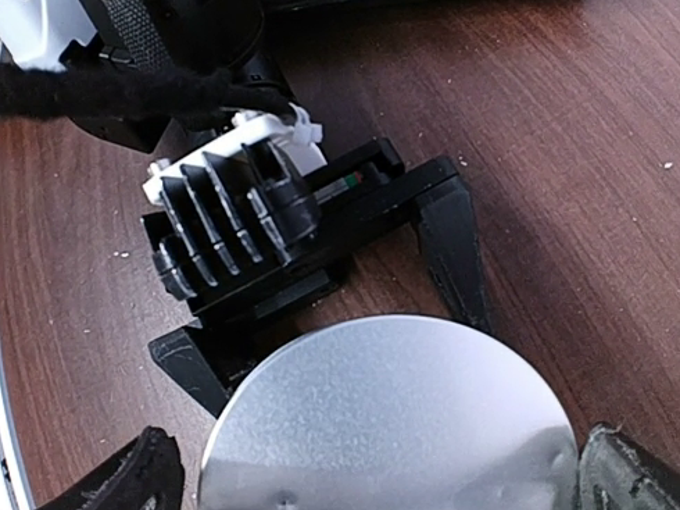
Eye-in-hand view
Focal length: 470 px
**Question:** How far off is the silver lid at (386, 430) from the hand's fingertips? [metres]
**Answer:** 0.011m

